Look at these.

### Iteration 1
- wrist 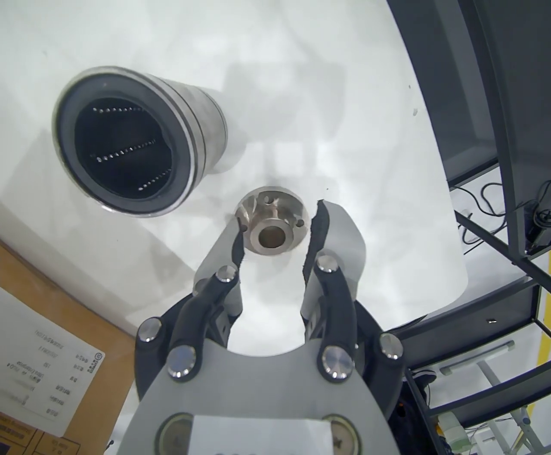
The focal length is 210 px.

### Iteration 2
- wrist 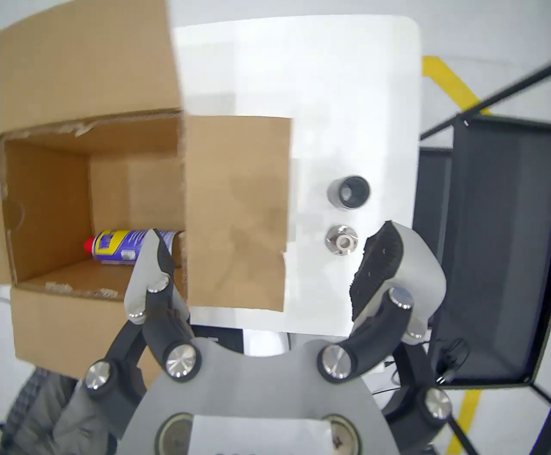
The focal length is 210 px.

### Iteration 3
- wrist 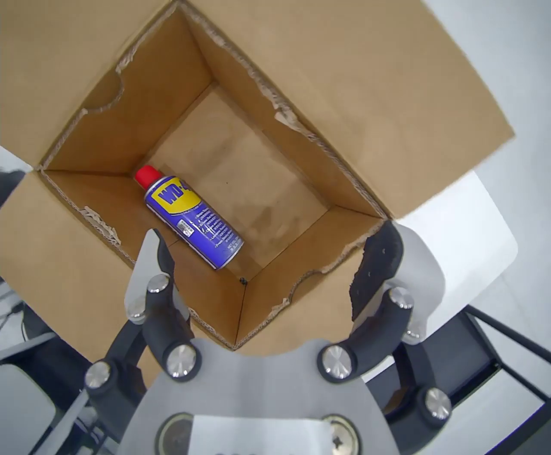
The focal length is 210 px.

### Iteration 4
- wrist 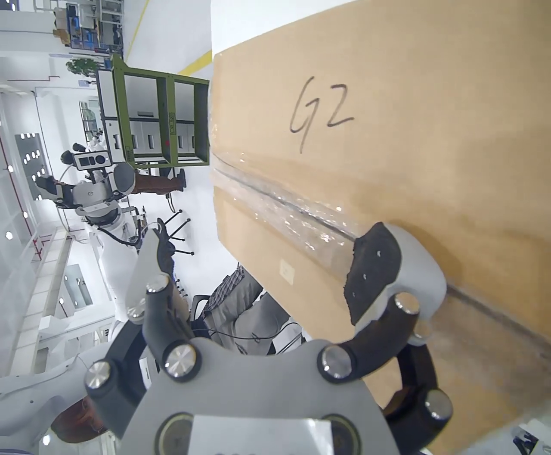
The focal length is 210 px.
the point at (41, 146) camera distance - 430.3 cm.
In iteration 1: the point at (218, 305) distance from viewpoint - 7.6 cm.
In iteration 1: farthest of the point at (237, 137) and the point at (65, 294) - The point at (65, 294).
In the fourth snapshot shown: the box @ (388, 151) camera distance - 9.9 cm.
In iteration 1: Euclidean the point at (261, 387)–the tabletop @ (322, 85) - 14.1 cm.
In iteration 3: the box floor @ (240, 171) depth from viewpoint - 35.2 cm.
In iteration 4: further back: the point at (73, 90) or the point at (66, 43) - The point at (73, 90).
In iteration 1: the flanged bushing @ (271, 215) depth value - 12.4 cm.
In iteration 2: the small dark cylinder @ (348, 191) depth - 30.9 cm.
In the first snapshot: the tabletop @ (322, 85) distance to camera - 11.5 cm.
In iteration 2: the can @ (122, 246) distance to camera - 35.5 cm.
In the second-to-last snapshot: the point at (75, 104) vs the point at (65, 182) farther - The point at (65, 182).
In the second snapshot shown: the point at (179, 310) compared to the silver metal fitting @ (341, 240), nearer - The point at (179, 310).
